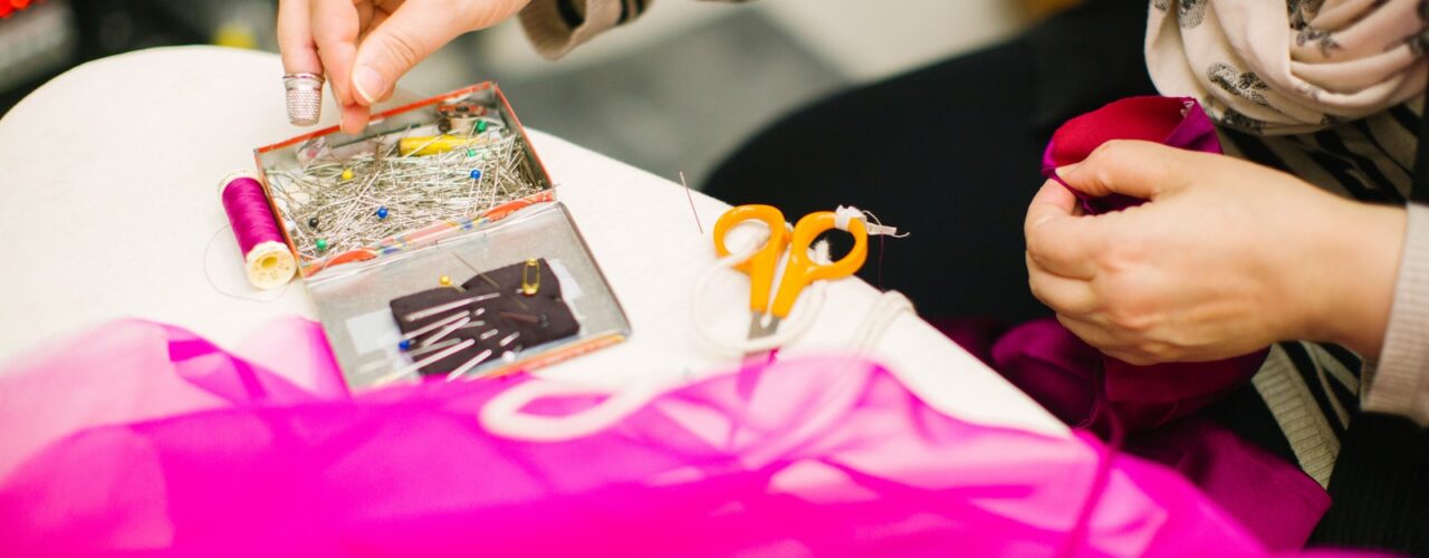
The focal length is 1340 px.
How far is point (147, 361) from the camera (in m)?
0.516
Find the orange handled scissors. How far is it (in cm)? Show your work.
Pixel: (796, 260)
Endpoints: (735, 269), (866, 230)
Span in pixels = √((866 − 735)² + (269 − 230)²) = 137 px
Actual span ≈ 5.7 cm
Depth = focal length × actual span / span in pixels = 1340 × 5.7 / 137 = 55.8 cm
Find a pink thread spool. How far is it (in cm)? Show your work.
Pixel: (256, 231)
Endpoints: (233, 172), (279, 286)
Span in pixels = √((279 − 233)² + (286 − 172)²) = 123 px
Actual span ≈ 5.2 cm
Depth = focal length × actual span / span in pixels = 1340 × 5.2 / 123 = 56.7 cm
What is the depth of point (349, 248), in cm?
57.0
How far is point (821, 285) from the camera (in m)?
0.561
